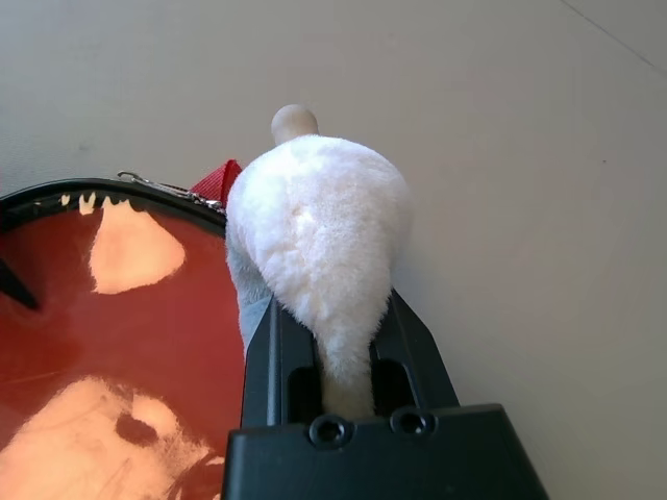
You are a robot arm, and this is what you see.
measured depth of the spot at pixel column 72, row 367 (centimetres) = 15.2
range the spot at pixel column 36, row 375 to the spot at pixel column 266, row 169 (centimetres) = 11.7
depth to the spot at pixel column 463, row 36 (centimetres) = 23.2
the spot at pixel column 278, row 434 distance to camera (centimetres) = 6.5
depth at the spot at pixel column 266, row 169 (centimetres) = 11.5
